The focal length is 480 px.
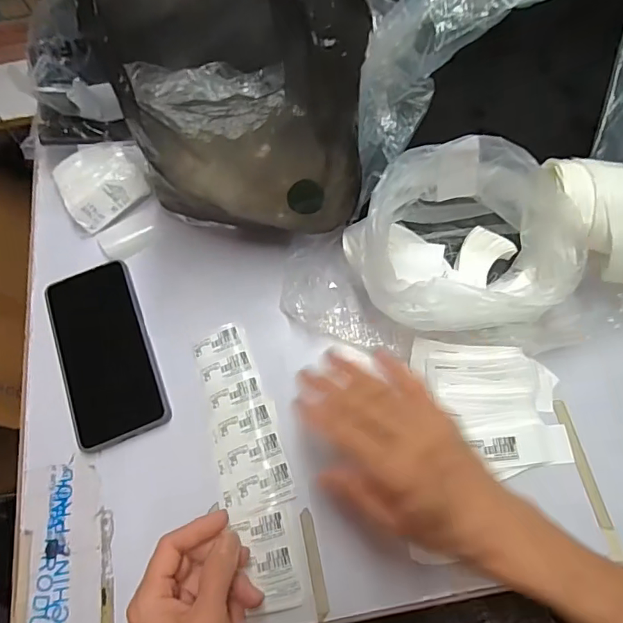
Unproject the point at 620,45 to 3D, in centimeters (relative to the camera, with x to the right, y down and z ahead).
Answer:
(25.6, -22.0, 39.4)

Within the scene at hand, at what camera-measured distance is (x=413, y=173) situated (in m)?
0.341

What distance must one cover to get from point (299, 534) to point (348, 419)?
0.131 m

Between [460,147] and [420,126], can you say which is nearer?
[460,147]

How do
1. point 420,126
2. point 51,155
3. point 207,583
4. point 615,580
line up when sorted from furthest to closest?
1. point 51,155
2. point 420,126
3. point 207,583
4. point 615,580

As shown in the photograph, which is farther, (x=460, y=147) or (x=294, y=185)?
(x=294, y=185)

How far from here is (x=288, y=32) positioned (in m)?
0.291

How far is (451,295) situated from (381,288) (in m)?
0.056

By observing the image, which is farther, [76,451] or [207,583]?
[76,451]

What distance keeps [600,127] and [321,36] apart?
10.55 inches

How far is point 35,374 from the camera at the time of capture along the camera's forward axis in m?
0.428

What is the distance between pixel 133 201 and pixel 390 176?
0.270m

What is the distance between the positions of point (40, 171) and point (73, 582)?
402mm

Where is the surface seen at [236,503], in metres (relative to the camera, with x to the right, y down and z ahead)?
(-0.059, 0.151, 0.375)

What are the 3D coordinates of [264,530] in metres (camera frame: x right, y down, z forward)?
(-0.036, 0.169, 0.367)

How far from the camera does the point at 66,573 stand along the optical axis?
371 mm

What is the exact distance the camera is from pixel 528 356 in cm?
38.7

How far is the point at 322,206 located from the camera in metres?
0.378

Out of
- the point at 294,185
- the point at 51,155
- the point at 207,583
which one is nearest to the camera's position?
the point at 207,583

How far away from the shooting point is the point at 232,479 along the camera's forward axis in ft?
1.255

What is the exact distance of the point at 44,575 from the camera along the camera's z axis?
0.369 m

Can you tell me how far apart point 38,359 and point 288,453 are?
240 millimetres

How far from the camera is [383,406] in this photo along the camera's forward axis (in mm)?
301
